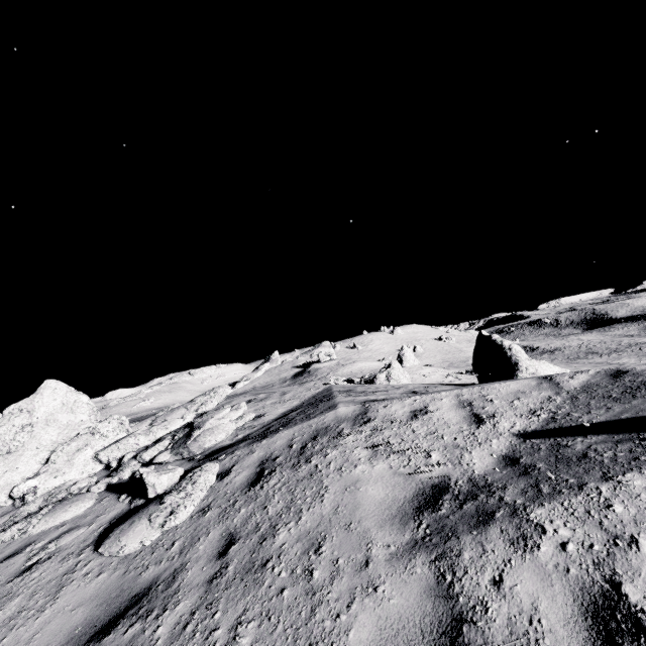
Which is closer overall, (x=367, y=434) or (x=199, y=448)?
(x=367, y=434)

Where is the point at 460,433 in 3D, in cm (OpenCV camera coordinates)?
(235, 189, 551)

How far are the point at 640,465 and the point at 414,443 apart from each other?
2749mm

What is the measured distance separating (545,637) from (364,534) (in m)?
1.81

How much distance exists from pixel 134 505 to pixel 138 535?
1.50m

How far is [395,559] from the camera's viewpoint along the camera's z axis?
3350 millimetres

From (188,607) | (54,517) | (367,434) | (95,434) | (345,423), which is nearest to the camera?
(188,607)

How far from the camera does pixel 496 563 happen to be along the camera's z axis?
2959 mm

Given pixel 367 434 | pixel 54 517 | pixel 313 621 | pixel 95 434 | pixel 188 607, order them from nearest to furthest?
pixel 313 621
pixel 188 607
pixel 367 434
pixel 54 517
pixel 95 434

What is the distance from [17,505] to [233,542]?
27.1 ft

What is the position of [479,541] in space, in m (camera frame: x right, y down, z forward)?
(1.56, 2.17, 3.21)

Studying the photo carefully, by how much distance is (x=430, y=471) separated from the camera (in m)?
4.64

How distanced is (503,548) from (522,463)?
1.65 meters

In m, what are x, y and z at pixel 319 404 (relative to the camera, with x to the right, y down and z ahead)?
(-0.10, 2.32, 9.23)

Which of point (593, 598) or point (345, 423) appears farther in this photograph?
point (345, 423)

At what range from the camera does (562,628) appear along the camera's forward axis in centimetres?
238

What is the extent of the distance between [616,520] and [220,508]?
5.15 m

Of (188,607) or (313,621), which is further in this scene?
(188,607)

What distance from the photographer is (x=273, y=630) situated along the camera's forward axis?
10.2 feet

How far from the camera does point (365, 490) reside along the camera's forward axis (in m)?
4.46

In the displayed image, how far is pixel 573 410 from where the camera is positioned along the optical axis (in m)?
5.54

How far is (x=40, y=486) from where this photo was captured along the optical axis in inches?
344

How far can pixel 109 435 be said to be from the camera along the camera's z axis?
396 inches
